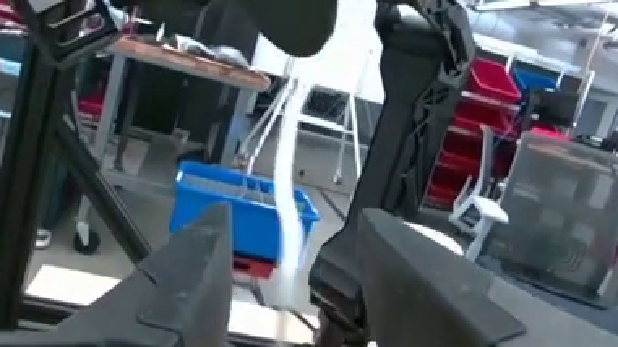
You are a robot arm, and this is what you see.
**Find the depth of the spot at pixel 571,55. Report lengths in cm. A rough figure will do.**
515 cm

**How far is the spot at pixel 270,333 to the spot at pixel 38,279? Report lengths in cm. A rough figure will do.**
29 cm

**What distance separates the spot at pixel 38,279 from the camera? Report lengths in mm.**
618 mm

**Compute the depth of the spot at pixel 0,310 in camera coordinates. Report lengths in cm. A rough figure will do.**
47 cm

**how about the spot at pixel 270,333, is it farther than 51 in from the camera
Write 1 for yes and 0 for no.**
0

